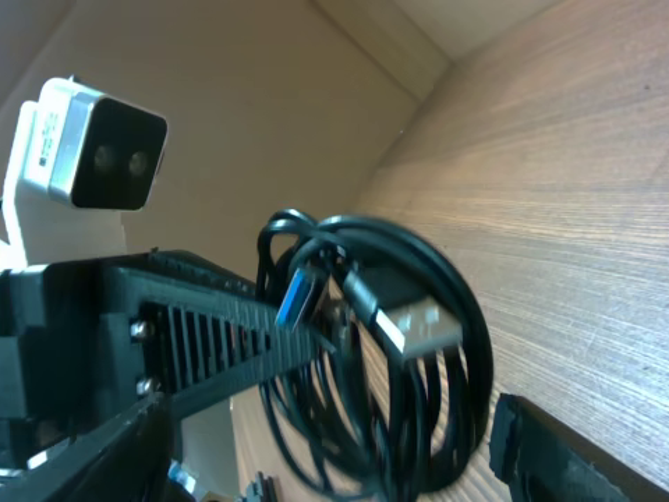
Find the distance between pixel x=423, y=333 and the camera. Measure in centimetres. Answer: 10.1cm
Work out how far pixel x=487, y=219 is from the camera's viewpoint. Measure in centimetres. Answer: 46.4cm
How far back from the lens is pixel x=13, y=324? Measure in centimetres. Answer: 14.3cm
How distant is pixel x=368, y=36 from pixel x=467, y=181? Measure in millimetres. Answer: 475mm
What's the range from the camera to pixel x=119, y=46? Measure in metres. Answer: 0.779m
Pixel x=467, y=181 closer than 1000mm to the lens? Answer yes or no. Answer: yes
